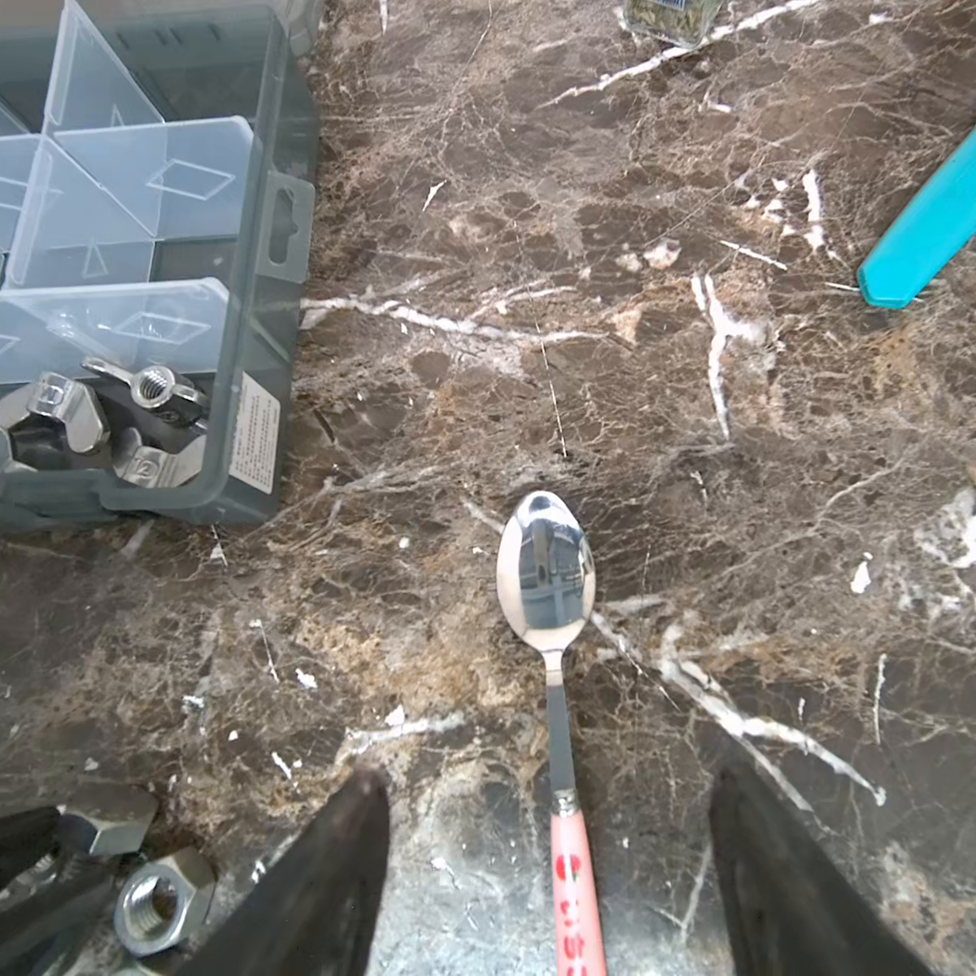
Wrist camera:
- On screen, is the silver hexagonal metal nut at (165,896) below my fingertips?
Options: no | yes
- yes
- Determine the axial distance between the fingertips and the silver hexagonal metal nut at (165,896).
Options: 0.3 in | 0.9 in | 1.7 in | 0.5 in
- 1.7 in
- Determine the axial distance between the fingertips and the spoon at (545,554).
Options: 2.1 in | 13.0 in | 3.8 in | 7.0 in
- 3.8 in
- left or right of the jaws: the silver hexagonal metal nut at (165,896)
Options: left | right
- left
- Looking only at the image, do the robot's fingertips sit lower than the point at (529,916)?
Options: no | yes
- no
